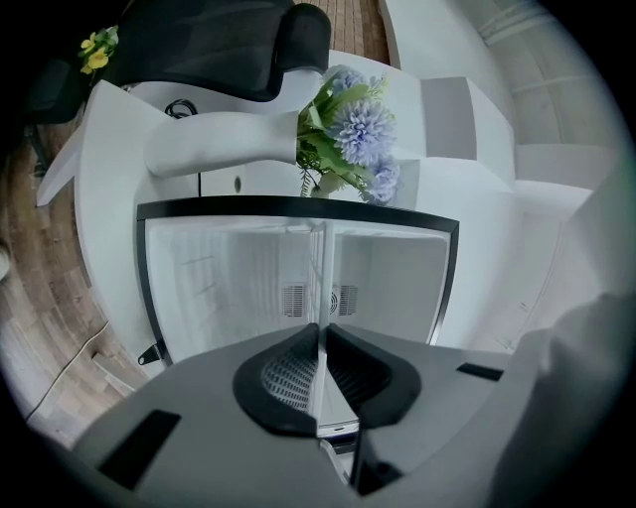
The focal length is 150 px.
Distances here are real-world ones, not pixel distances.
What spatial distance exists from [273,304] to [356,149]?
0.346 meters

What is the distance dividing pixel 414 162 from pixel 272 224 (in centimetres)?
65.5

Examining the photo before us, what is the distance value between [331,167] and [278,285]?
282 millimetres

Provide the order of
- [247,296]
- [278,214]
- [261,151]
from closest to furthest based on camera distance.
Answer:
[278,214]
[261,151]
[247,296]

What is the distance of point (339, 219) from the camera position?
144 millimetres

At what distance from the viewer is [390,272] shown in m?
0.270

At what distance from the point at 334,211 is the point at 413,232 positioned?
0.099 meters

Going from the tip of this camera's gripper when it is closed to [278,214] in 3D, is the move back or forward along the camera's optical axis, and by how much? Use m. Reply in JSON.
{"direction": "forward", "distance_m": 0.026}

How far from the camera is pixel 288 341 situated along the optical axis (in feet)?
0.264

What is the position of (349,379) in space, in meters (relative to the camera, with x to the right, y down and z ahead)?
(0.020, 0.082, 0.078)

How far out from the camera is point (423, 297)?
20.3 cm

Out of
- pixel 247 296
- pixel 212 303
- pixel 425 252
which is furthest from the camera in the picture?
pixel 247 296

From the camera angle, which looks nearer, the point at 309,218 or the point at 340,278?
the point at 309,218

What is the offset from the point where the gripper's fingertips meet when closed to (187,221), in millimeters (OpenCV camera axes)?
(-146, -85, 16)

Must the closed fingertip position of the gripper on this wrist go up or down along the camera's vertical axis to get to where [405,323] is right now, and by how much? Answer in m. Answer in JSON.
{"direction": "down", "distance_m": 0.067}

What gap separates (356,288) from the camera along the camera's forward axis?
36.9 centimetres

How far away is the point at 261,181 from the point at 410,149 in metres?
0.565

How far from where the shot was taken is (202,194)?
0.913 ft

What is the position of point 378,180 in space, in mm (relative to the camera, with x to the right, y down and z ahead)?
(54, -66, 124)

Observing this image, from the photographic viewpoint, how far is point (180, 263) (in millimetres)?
173

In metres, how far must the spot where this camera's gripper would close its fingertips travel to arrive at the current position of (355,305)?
0.293

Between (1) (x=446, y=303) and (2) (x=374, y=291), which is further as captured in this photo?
(2) (x=374, y=291)

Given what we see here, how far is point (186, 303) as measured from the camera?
18.4 centimetres

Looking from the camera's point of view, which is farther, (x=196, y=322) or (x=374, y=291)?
(x=374, y=291)

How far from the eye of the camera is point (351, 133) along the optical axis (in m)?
0.096

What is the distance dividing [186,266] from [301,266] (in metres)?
0.224

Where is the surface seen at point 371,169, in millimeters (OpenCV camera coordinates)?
(47, -75, 121)
